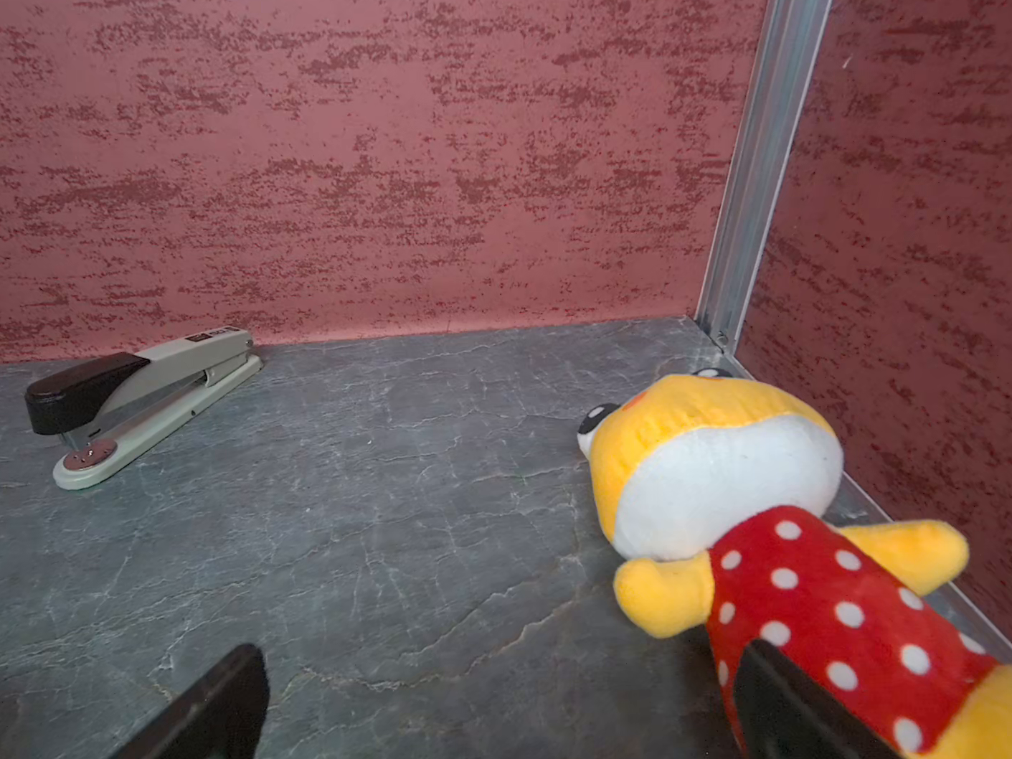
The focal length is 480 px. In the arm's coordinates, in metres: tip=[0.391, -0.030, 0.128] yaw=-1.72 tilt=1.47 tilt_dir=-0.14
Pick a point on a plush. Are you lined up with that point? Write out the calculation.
Plush: pixel (782, 573)
Where the gripper would land if lowered straight down: below the picture
Error right in the picture ≈ 0.101 m
Error up in the picture ≈ 0.064 m
Picture right, in the arm's axes = (cos(yaw), sin(yaw)) = (cos(-1.72), sin(-1.72)) = (-0.149, -0.989)
Picture up, in the arm's axes = (-sin(yaw), cos(yaw)) = (0.989, -0.149)
Move = error right × picture right + error up × picture up = 0.101 × (-0.149, -0.989) + 0.064 × (0.989, -0.149) = (0.048, -0.109) m
Goal = tip + move = (0.391, -0.030) + (0.048, -0.109) = (0.439, -0.139) m
Length of the move = √(0.048² + (-0.109)²) = 0.119 m
Lined up (within 0.02 m)? 0.119 ≥ 0.02, so no
